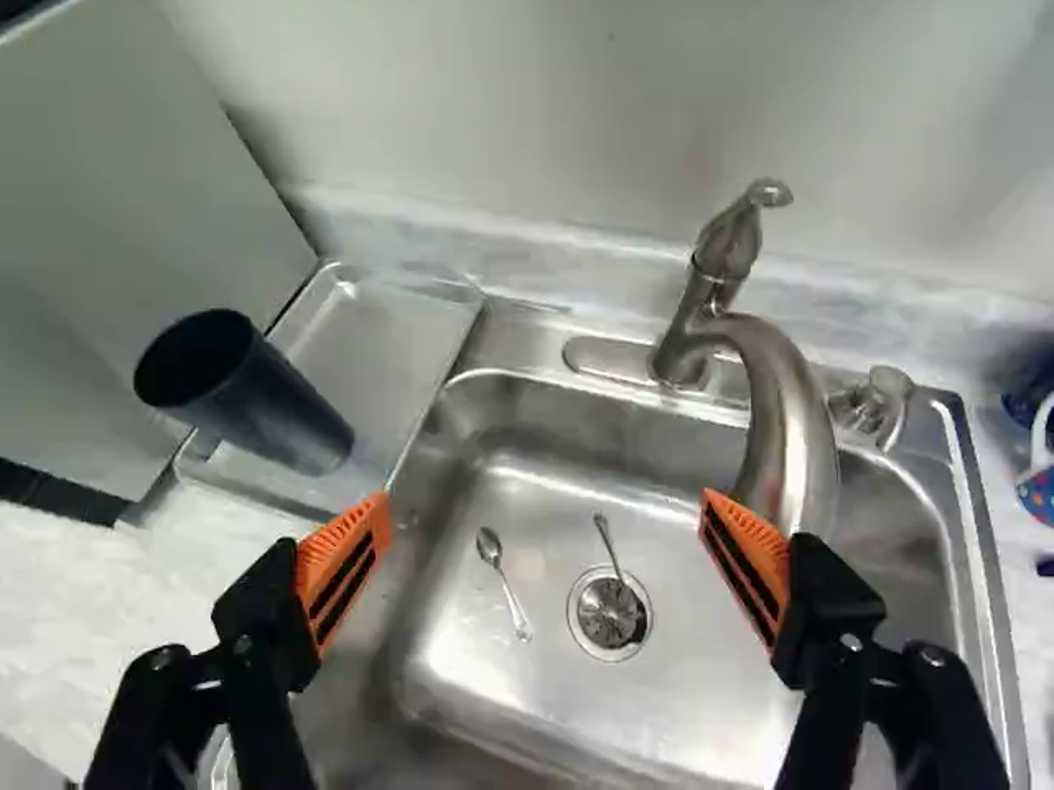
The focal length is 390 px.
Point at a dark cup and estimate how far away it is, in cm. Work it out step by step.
Location: (209, 371)
Endpoints: (228, 440), (272, 348)
Size in the image = √((272 − 228)² + (440 − 348)²) = 102 px
Physical size ≈ 8.2 cm
Depth = focal length × physical size / size in the image = 390 × 8.2 / 102 = 31.4 cm
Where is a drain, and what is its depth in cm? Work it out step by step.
Location: (610, 613)
Endpoints: (580, 643), (640, 582)
Size in the image = √((640 − 580)² + (643 − 582)²) = 86 px
Physical size ≈ 11.2 cm
Depth = focal length × physical size / size in the image = 390 × 11.2 / 86 = 50.8 cm
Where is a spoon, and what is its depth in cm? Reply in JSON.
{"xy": [488, 543], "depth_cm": 57.0}
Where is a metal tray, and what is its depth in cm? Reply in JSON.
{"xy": [374, 336], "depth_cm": 50.8}
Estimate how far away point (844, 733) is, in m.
0.084
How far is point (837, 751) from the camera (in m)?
0.080
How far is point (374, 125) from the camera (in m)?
0.413
